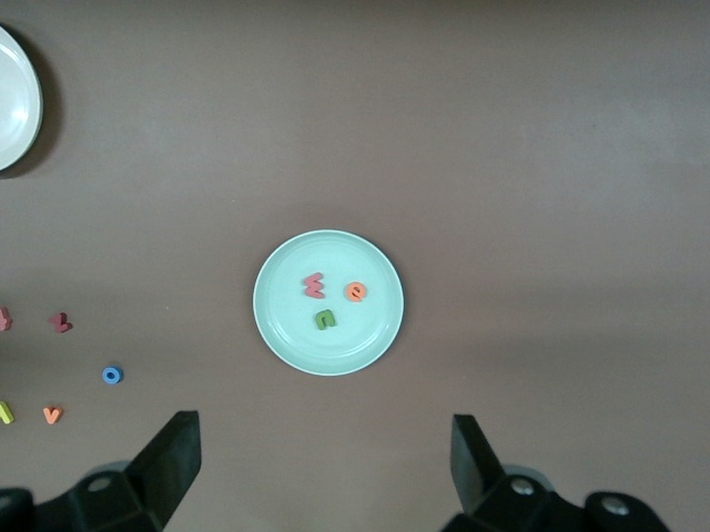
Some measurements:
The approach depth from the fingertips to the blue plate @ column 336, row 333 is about 0.427 m.
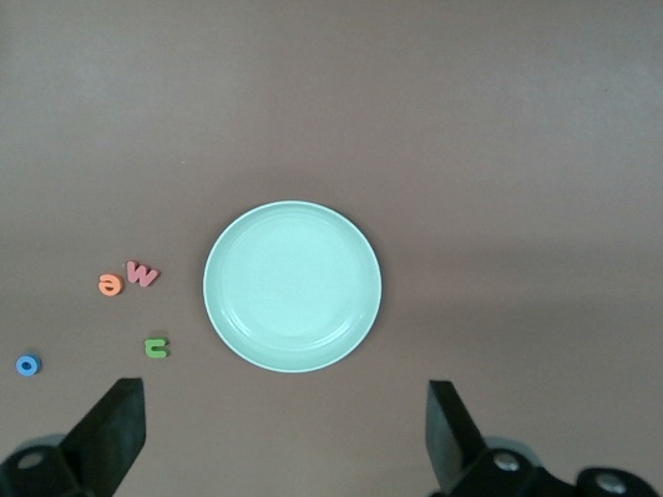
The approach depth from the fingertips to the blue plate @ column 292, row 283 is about 0.393 m.
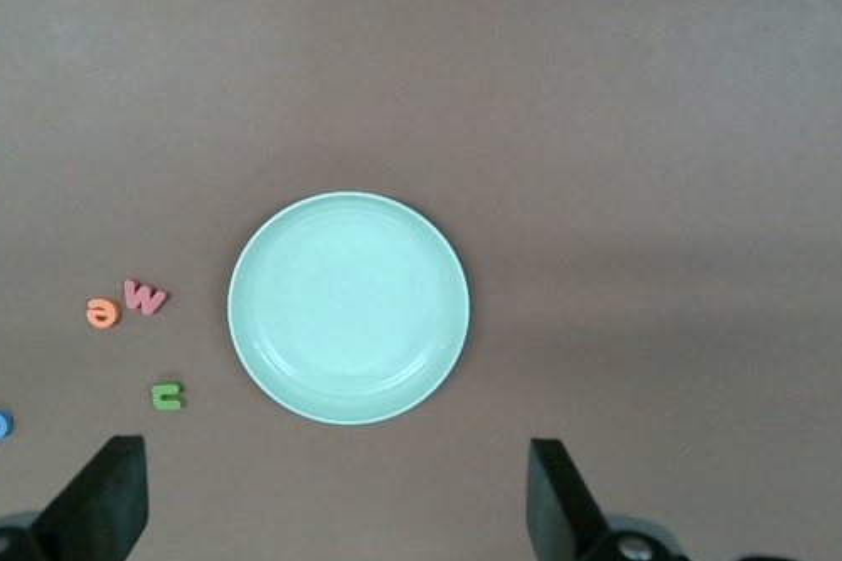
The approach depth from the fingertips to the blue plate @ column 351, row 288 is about 0.391 m.
